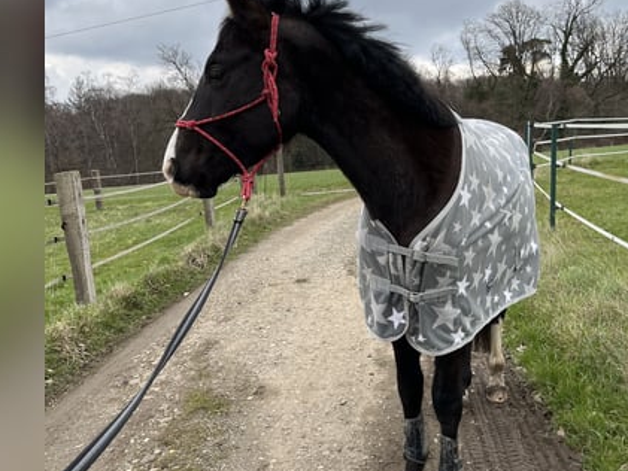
Report the point-to-point distance between the dark bay horse seen at (400, 187) and the silver horse blanket seen at (457, 252). Answer in a sentence.

It comes to 0.33 metres.

